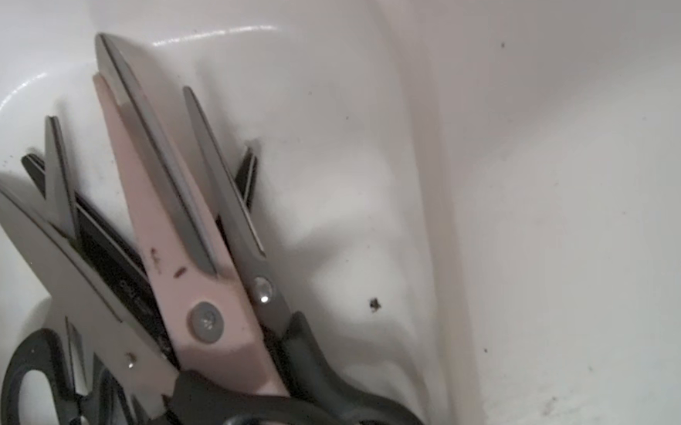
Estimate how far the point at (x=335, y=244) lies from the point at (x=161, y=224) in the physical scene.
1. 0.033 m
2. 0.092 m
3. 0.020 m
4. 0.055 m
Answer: 4
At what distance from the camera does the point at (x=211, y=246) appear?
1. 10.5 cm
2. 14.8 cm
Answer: 2
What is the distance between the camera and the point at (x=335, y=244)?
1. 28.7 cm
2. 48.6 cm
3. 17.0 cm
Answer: 3
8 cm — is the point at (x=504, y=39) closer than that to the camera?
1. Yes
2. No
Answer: 2
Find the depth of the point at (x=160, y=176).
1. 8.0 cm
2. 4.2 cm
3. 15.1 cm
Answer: 3
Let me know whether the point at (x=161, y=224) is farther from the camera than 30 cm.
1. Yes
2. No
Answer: 2
